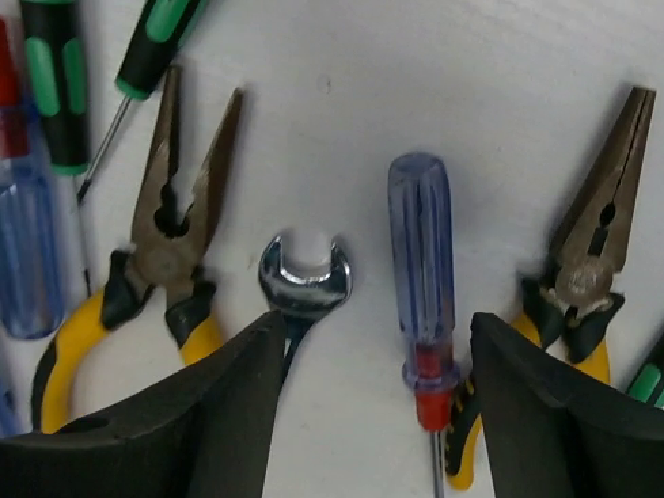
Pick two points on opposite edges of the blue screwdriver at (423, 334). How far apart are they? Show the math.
Real size ≈ 1.6 cm
Edge pixels: (404, 336), (453, 333)
Size in the image = √((453 − 404)² + (336 − 333)²) = 49 px
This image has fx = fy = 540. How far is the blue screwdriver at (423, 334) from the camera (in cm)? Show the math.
Depth = focal length × real size / size in the image = 540 × 1.6 / 49 = 17.6 cm
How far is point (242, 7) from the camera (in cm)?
14.3
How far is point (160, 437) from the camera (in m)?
0.07
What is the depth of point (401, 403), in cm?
20.9
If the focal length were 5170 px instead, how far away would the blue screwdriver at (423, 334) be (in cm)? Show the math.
Depth = focal length × real size / size in the image = 5170 × 1.6 / 49 = 168.8 cm
